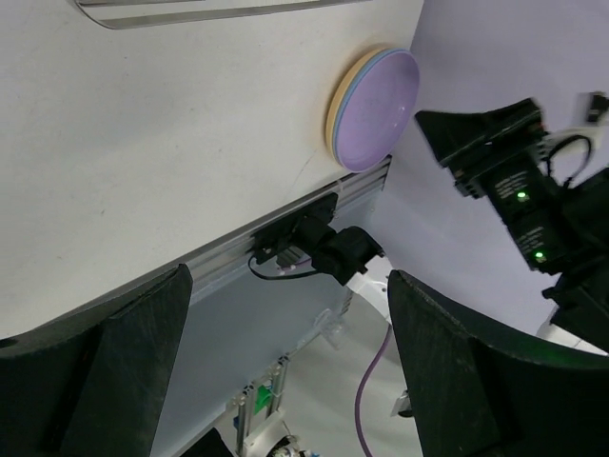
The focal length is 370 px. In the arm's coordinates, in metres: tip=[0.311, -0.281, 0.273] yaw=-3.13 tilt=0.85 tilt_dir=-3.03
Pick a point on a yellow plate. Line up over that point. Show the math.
Yellow plate: at (335, 105)
Where the gripper would land: (33, 81)
Gap right in the image: about 0.335 m
Gap up in the image: about -0.139 m
Image right, in the arm's axes = (cos(yaw), sin(yaw)) = (cos(-3.13), sin(-3.13)) = (-1.000, -0.012)
Image up, in the arm's axes = (-sin(yaw), cos(yaw)) = (0.012, -1.000)
Move = gap right * image right + gap up * image up = 0.335 * (-1.000, -0.012) + (-0.139) * (0.012, -1.000) = (-0.337, 0.135) m
Goal = tip + move = (0.311, -0.281) + (-0.337, 0.135) = (-0.026, -0.146) m
Distance to move = sqrt((-0.337)^2 + 0.135^2) = 0.363 m
Lined up to begin with (within 0.02 m)? 0.363 >= 0.02, so no
